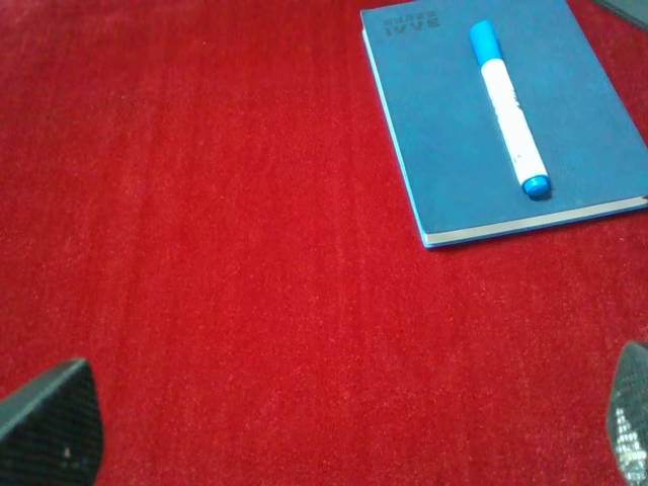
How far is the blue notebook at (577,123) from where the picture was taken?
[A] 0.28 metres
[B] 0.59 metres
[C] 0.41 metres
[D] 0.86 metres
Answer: [C]
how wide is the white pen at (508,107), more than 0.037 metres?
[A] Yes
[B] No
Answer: [B]
